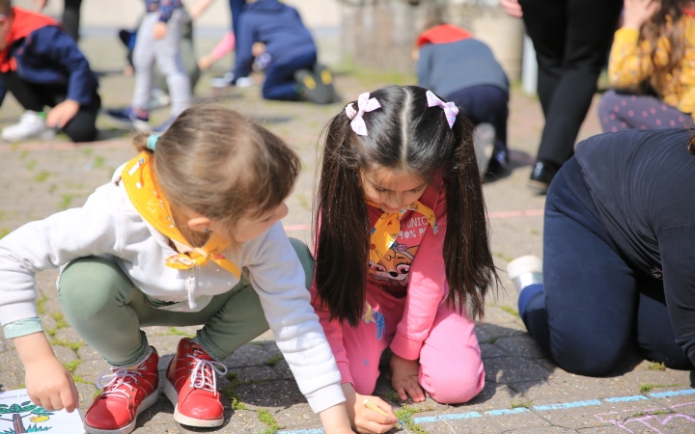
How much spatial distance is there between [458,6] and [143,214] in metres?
7.56

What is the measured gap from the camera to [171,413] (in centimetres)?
204

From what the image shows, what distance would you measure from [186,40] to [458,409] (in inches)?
233

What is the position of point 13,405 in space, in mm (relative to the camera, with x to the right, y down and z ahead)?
(-940, 532, 1993)

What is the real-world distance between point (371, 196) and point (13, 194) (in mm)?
2971

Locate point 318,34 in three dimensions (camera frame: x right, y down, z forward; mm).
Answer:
(-618, -3837, 14836)

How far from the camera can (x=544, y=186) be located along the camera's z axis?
4.39 metres

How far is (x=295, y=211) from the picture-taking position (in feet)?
13.3

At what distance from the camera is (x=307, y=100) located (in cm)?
761

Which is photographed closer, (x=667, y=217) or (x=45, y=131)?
(x=667, y=217)

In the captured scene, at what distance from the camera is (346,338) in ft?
7.38

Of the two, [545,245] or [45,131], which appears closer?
[545,245]

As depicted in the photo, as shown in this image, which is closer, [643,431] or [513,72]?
[643,431]

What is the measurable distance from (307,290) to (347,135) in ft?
1.51

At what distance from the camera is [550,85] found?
4.14m

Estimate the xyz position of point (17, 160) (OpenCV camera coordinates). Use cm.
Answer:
(-233, -40, 500)

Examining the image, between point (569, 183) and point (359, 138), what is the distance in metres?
1.00

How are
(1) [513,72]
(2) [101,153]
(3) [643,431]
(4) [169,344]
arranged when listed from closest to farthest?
(3) [643,431] < (4) [169,344] < (2) [101,153] < (1) [513,72]

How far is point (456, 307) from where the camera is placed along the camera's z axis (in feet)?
7.56

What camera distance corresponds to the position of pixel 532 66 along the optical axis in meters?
7.91

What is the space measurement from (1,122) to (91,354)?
4599 mm

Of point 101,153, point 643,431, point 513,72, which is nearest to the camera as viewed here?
point 643,431

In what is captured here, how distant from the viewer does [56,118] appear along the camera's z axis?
532 cm
